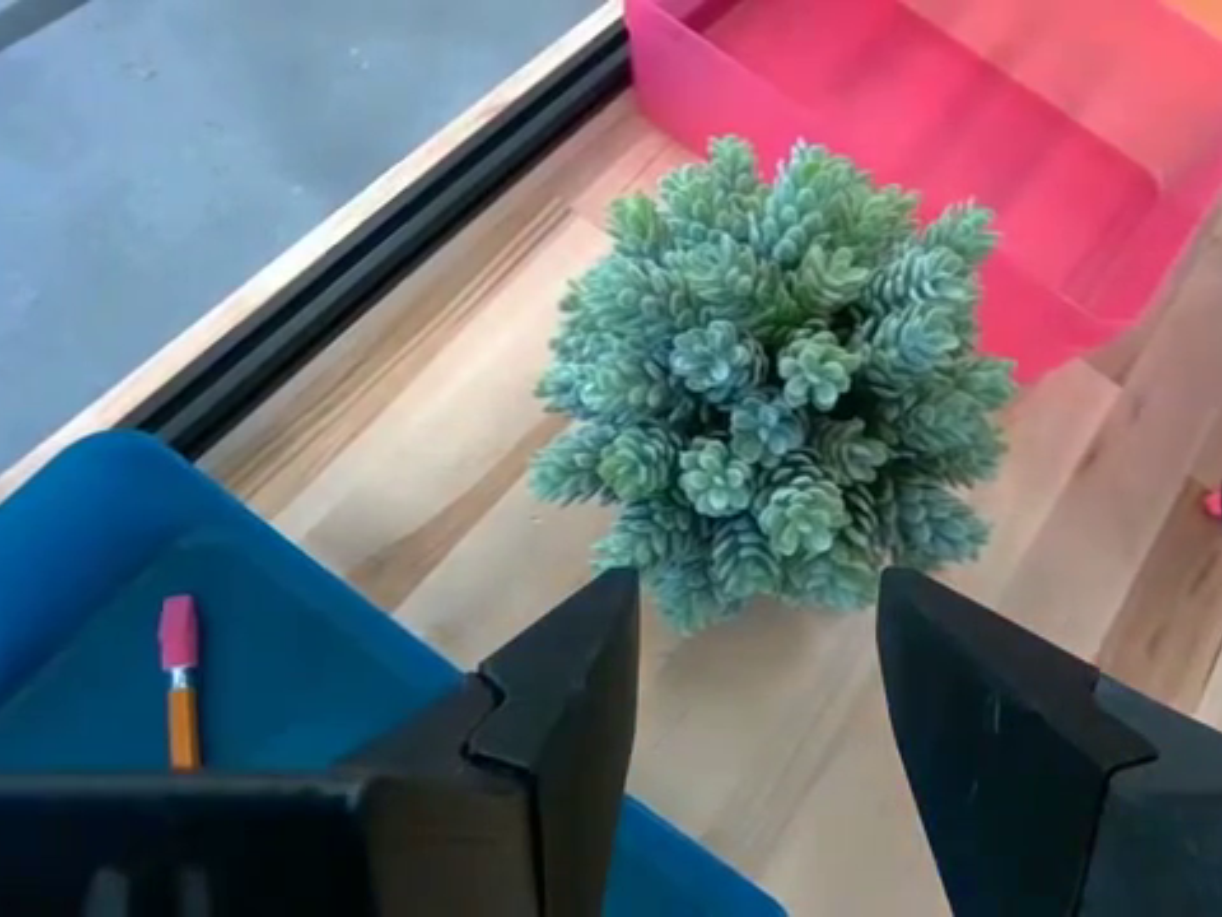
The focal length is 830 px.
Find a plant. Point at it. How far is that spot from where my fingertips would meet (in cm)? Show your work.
Where the fingertips would meet: pixel (774, 610), depth ≈ 11.0 cm
Plant: pixel (772, 383), depth ≈ 20.6 cm
Ahead = object depth - fingertip depth = 20.6 - 11.0 = 9.6 cm
Right of the fingertips ≈ 0.9 cm
Down from the fingertips ≈ -4.0 cm
Distance = sqrt(ahead^2 + right^2 + down^2) = sqrt(9.6^2 + 0.9^2 + (-4.0)^2) = 10.4 cm
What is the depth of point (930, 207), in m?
0.40
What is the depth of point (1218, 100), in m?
0.39
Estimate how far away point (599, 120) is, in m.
0.39
